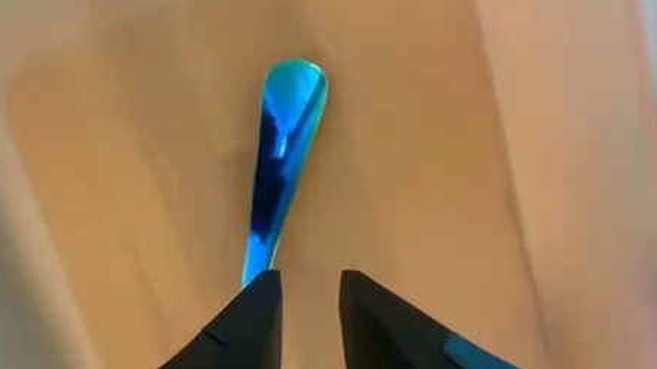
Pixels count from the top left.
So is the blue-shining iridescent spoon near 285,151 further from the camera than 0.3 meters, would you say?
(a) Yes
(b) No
b
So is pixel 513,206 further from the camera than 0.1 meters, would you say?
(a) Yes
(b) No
a
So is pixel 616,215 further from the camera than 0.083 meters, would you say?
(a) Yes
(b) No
a
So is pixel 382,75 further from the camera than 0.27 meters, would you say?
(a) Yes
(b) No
b
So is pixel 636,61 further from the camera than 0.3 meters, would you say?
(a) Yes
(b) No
b
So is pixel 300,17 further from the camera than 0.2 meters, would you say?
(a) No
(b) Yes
a
